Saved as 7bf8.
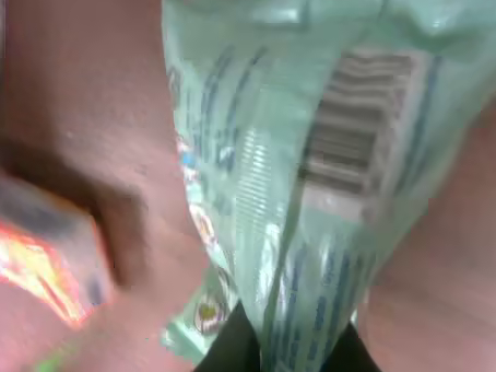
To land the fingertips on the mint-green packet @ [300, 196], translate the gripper 0.003 m right, 0.041 m up and 0.012 m back.
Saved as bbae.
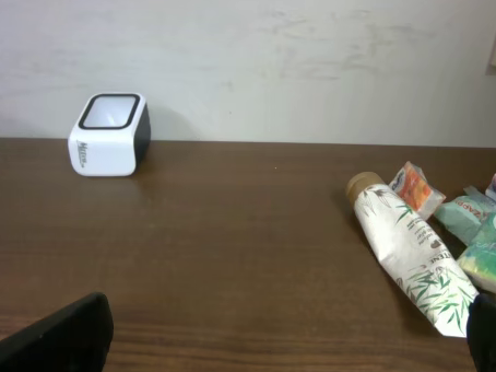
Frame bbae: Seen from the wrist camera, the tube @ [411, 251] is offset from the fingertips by 0.118 m right.
